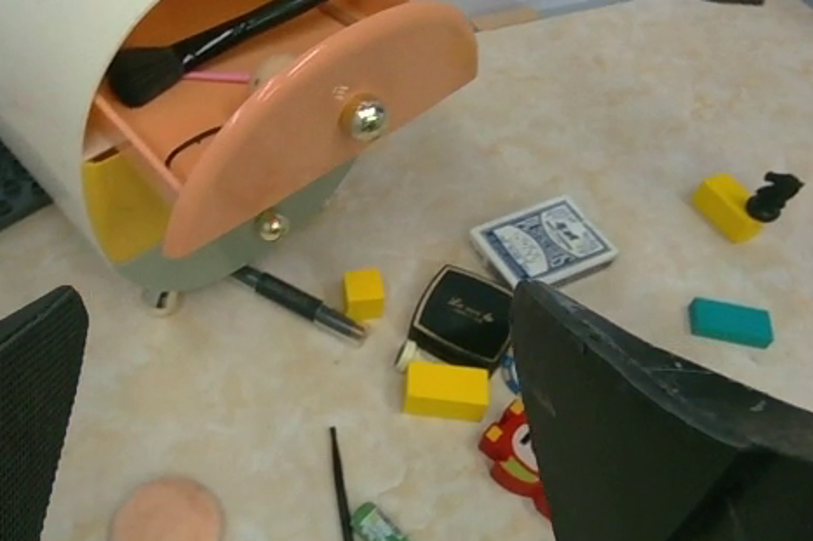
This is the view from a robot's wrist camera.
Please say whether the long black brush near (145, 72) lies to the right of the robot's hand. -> No
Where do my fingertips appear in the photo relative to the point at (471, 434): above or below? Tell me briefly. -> In the photo, the fingertips are above the point at (471, 434).
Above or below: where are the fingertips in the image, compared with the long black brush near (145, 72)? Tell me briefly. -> In the image, the fingertips are below the long black brush near (145, 72).
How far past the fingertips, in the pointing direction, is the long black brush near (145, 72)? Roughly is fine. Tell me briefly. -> Close to 234 mm.
